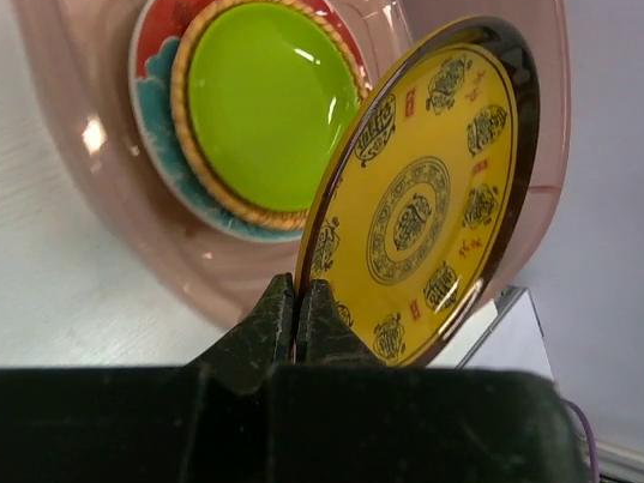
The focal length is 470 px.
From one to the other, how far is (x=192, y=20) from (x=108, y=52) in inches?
2.40

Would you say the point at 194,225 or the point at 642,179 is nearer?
the point at 194,225

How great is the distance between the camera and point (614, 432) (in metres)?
0.698

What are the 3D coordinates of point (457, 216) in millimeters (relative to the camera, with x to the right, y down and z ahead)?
(64, -12, 221)

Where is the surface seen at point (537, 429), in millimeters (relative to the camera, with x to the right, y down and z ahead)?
(15, 13, 32)

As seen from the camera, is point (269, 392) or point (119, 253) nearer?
point (269, 392)

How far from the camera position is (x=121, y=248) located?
1.061 feet

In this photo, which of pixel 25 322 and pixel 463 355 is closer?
pixel 25 322

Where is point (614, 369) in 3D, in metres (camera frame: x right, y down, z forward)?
(0.399, 0.175, 0.639)

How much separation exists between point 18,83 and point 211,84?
0.117 metres

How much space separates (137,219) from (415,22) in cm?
35.9

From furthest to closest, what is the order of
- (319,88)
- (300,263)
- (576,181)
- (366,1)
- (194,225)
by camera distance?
(576,181), (366,1), (319,88), (194,225), (300,263)

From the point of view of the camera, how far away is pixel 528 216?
0.389m

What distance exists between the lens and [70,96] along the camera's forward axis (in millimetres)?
301

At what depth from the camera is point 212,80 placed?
0.322 meters

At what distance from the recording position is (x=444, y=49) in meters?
0.154

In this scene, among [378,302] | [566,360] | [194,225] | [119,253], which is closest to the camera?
[378,302]

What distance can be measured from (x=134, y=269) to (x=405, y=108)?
242 mm

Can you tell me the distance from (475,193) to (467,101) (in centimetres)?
5.1

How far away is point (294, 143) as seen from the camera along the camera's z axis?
365mm

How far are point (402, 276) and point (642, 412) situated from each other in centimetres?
63.6

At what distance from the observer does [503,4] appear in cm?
42.7

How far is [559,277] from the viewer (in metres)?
0.618
